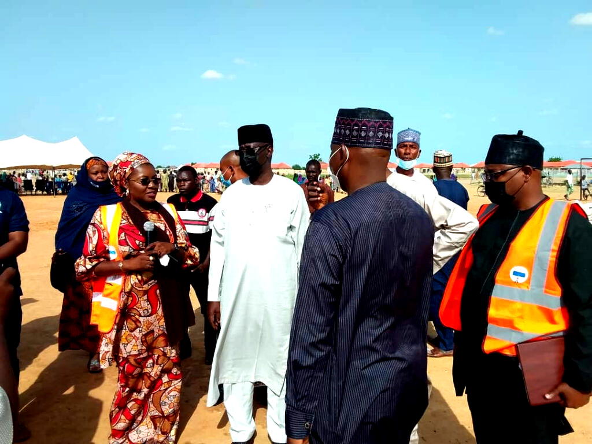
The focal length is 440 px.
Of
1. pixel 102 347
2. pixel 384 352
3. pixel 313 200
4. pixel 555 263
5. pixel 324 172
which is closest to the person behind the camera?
pixel 384 352

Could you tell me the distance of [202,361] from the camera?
5.16 m

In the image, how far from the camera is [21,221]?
3.58 m

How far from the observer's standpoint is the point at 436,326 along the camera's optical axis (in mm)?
5363

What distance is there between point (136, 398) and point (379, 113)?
282cm

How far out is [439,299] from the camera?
5.14m

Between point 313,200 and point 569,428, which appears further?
point 313,200

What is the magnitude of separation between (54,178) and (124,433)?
3062 cm

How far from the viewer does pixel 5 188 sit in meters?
3.71

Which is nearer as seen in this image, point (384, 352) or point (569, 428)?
point (384, 352)

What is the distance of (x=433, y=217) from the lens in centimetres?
329

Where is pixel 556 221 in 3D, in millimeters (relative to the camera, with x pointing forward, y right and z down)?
(2180, 1283, -1)

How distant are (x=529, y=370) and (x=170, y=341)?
2387 mm

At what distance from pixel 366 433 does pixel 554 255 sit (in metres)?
1.26

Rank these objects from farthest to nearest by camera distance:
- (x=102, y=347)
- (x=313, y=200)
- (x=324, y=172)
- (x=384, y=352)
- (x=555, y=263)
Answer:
(x=324, y=172) > (x=313, y=200) > (x=102, y=347) > (x=555, y=263) > (x=384, y=352)

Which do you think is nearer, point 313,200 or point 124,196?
point 124,196

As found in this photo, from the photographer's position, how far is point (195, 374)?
479cm

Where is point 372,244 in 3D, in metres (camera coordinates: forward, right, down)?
(1.63, 0.28, 0.08)

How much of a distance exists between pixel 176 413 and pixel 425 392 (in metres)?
2.28

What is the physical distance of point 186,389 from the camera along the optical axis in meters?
4.46

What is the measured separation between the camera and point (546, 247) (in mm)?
2168

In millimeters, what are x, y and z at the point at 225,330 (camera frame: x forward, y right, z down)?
(3275, -520, 807)

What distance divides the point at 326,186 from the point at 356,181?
13.9ft
